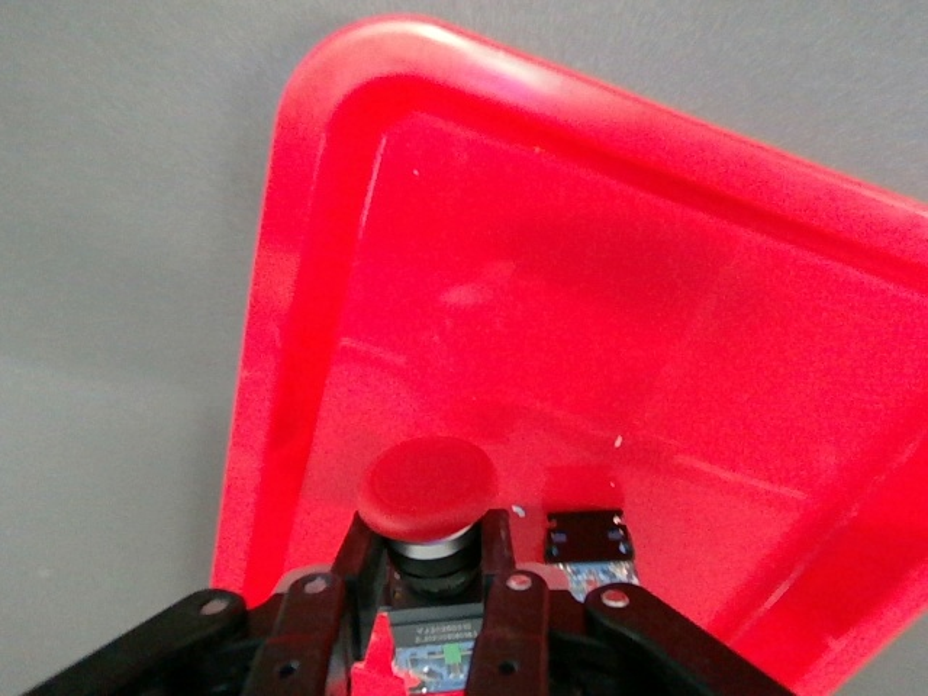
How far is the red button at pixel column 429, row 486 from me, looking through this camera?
About 15.4 centimetres
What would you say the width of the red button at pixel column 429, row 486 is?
About 3.7 centimetres
